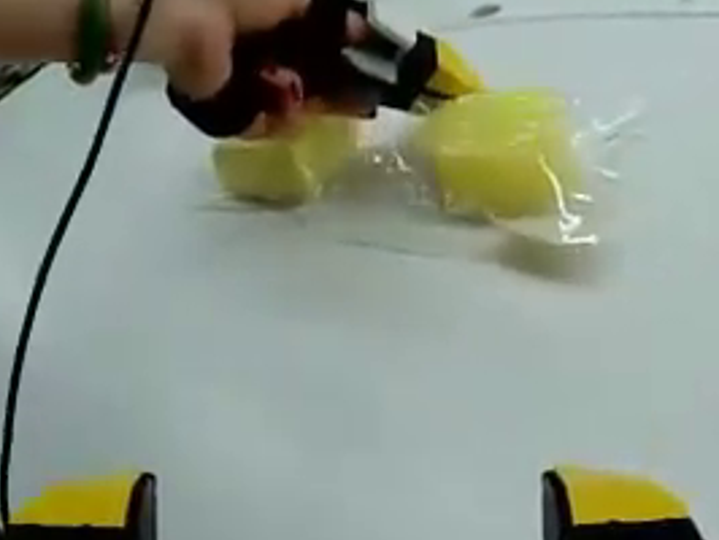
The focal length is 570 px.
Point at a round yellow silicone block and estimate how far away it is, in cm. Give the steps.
Location: (501, 149)
Endpoints: (432, 159), (575, 151)
Size in pixels = √((575 − 432)² + (159 − 151)²) = 143 px
Actual size ≈ 7.6 cm
Distance from the camera = focal length × actual size ÷ size in pixels = 570 × 7.6 ÷ 143 = 30.3 cm
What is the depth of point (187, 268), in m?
0.363
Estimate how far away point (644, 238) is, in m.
0.243
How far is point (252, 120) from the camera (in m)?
0.304
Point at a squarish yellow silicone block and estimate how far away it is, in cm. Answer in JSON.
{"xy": [279, 171], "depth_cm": 37.2}
